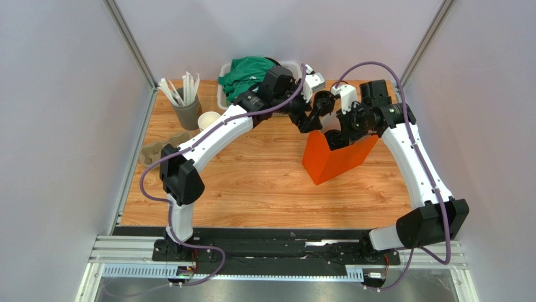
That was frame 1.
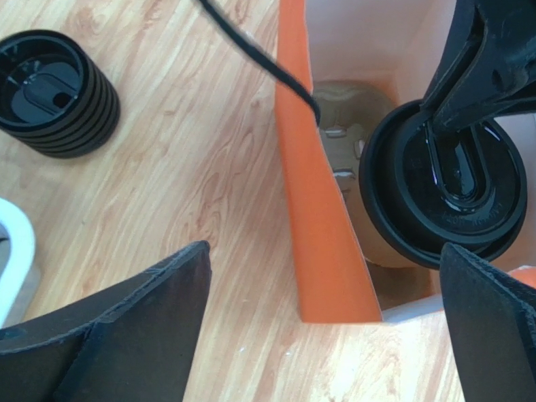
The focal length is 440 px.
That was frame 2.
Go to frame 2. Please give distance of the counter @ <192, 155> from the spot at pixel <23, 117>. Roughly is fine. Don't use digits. Fourteen centimetres
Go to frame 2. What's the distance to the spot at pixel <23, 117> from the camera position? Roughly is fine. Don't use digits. Thirty-nine centimetres
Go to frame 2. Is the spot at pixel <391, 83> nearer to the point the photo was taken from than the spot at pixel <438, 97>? No
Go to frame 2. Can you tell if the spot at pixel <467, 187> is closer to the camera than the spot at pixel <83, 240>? Yes
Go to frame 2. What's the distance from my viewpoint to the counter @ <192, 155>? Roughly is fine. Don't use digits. Forty-four centimetres
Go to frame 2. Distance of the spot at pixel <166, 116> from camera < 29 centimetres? No
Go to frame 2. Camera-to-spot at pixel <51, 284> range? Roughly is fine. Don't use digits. Forty-one centimetres
